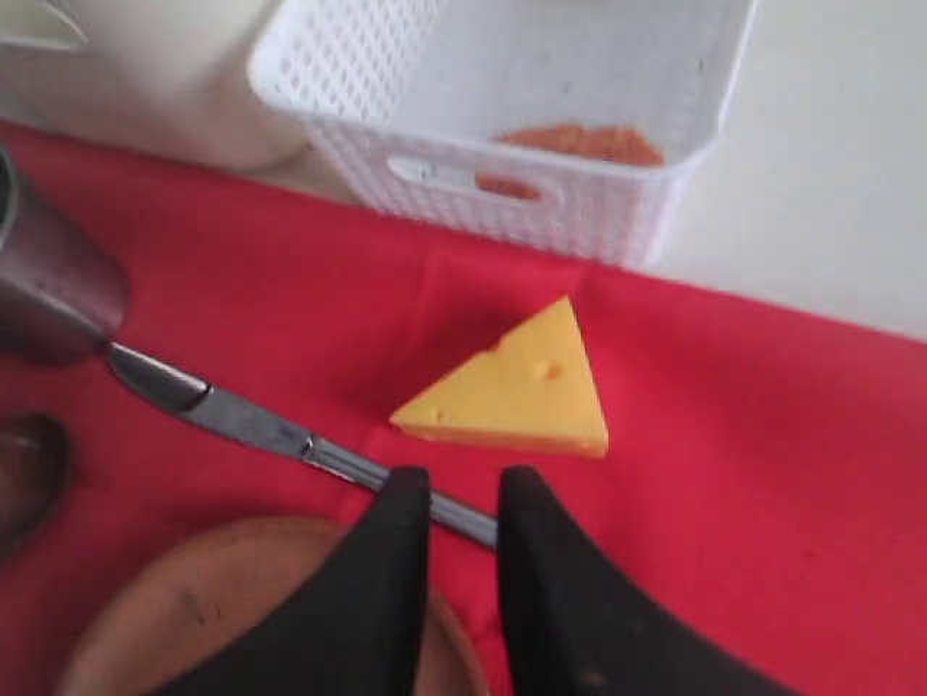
On which side of the knife seen at [262, 424], left or right as the camera sees it, should a brace go so it doesn't tip when the gripper pushes it sideways? Answer: Left
After a horizontal flip of the image, would the knife seen at [262, 424] sit on the left side of the cheese seen at [514, 393]? Answer: No
